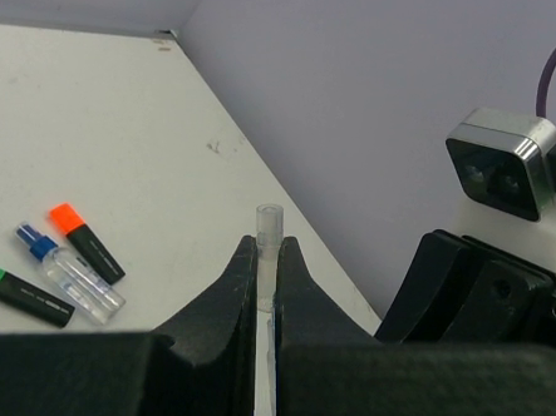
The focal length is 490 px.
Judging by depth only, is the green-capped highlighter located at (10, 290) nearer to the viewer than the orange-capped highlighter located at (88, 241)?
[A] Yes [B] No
A

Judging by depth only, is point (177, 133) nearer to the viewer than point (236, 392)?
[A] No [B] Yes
A

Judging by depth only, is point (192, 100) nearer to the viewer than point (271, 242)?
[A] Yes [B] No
B

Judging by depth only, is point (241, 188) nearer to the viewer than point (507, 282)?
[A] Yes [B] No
B

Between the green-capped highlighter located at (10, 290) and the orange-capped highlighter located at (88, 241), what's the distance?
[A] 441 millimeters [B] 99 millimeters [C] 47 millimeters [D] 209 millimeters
B

